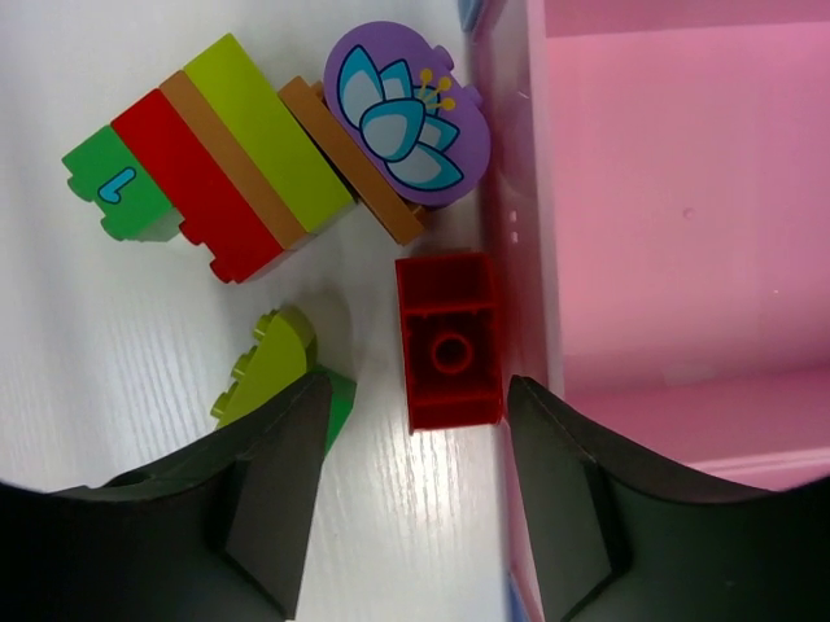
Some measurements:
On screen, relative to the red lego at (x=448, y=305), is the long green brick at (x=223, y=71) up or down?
Up.
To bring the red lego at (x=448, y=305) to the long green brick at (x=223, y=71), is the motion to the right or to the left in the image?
Left.
